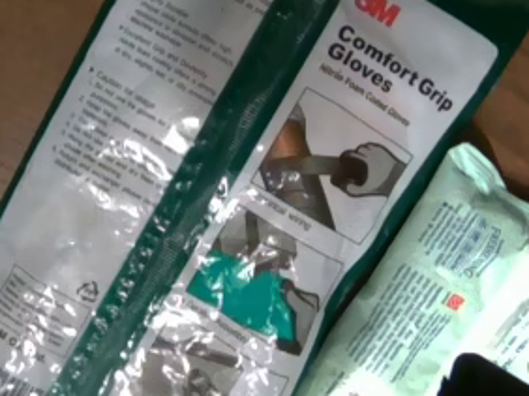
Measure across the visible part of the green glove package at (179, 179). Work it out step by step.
Real size ~ 12.8 cm
Edges: (54, 102), (349, 285)
Size in pixels = sqrt((349 - 54)**2 + (285 - 102)**2) = 347 px
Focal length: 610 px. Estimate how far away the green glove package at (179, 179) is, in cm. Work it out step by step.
Depth = focal length * real size / size in pixels = 610 * 12.8 / 347 = 22.5 cm
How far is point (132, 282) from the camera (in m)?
0.227
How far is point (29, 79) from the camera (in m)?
0.235
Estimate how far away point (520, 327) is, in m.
0.213
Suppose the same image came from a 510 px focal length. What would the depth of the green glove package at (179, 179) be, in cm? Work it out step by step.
Depth = focal length * real size / size in pixels = 510 * 12.8 / 347 = 18.8 cm
